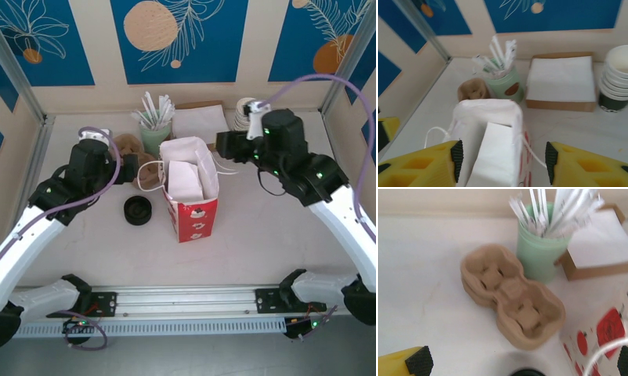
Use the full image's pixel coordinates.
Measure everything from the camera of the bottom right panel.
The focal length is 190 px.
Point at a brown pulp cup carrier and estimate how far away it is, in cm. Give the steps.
Position in the image: (511, 297)
Opposite edges: (470, 252), (550, 337)
Apparent span = sqrt((550 - 470)^2 + (337 - 252)^2) = 117 px
Actual span: about 21.2 cm
Depth = focal length * actual span / apparent span = 190 * 21.2 / 117 = 34.4 cm
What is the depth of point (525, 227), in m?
0.34
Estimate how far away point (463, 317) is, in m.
0.40
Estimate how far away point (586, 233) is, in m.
0.50
